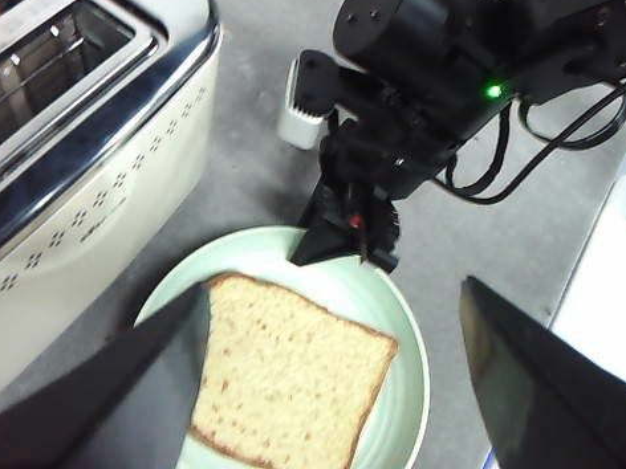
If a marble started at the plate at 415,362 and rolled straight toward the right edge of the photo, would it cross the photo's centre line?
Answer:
no
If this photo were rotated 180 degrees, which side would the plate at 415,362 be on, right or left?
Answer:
left
